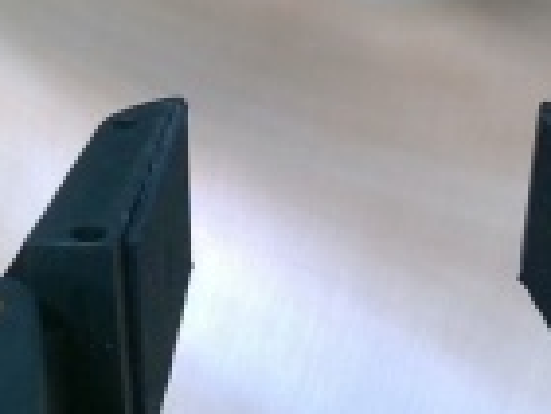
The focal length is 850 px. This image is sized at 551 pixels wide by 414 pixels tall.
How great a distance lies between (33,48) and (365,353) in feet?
0.389

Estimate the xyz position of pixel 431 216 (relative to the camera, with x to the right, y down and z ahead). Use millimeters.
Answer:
(36, 2, 197)

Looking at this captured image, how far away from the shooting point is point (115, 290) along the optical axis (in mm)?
74

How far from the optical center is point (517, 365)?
0.176 metres

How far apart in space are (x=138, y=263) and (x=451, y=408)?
11.1cm

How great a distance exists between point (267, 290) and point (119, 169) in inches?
3.95

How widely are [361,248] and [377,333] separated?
21mm

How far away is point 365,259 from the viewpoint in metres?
0.189

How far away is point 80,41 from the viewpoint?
0.740 ft

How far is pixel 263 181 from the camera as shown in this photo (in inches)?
7.89

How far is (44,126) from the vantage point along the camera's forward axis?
0.207m

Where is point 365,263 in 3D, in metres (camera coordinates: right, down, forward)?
(0.020, 0.012, 0.189)

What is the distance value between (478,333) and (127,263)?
0.121m

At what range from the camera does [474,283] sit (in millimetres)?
187

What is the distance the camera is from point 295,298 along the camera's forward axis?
182 millimetres

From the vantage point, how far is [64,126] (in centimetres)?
20.7

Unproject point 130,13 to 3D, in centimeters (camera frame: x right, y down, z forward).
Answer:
(-4.0, -5.4, 23.3)

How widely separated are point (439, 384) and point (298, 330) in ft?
0.099
